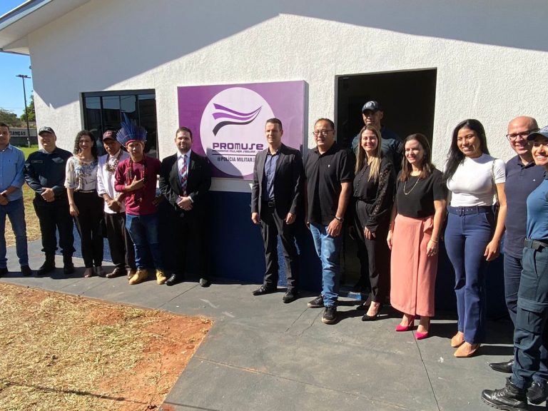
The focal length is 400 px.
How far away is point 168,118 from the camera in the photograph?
17.1 ft

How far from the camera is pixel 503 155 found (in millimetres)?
3807

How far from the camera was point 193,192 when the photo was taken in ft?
15.7

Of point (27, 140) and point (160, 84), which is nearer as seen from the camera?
point (160, 84)

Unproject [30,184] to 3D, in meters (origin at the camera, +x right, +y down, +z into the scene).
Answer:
(-3.20, -0.28, 5.20)

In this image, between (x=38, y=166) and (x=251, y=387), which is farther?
(x=38, y=166)

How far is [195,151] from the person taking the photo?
5.09 metres

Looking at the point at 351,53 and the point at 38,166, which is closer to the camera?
the point at 351,53

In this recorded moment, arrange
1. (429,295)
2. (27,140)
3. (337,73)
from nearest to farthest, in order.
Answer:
(429,295) → (337,73) → (27,140)

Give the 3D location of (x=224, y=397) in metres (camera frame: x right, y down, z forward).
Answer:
(-0.35, 1.36, 2.84)

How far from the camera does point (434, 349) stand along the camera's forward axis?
11.4 ft

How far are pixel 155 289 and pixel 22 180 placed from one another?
2.40m

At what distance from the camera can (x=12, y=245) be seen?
274 inches

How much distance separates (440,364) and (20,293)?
186 inches

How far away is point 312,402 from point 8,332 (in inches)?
121

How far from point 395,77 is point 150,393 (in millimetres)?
7807

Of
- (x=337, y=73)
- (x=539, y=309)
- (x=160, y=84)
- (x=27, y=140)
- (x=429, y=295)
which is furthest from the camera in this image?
(x=27, y=140)

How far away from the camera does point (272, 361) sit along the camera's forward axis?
329 centimetres

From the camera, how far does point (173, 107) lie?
203 inches

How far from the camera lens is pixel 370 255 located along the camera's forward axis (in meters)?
3.99

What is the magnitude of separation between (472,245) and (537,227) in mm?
643

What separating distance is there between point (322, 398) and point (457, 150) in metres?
2.18

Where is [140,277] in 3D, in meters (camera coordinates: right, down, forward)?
(-1.72, 0.93, 5.17)
